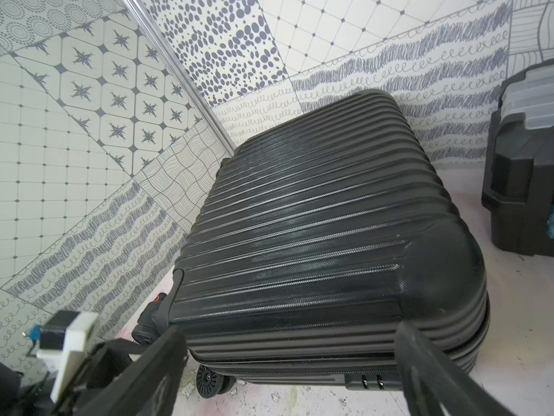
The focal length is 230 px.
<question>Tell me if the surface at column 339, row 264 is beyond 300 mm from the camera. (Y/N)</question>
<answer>N</answer>
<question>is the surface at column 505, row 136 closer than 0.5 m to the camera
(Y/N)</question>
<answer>Y</answer>
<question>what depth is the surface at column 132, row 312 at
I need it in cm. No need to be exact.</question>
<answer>75 cm</answer>
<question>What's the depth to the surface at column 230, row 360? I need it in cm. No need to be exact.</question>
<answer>26 cm</answer>
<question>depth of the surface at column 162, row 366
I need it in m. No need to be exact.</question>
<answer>0.08 m</answer>
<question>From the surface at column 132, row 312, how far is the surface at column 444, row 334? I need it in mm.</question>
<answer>838 mm</answer>
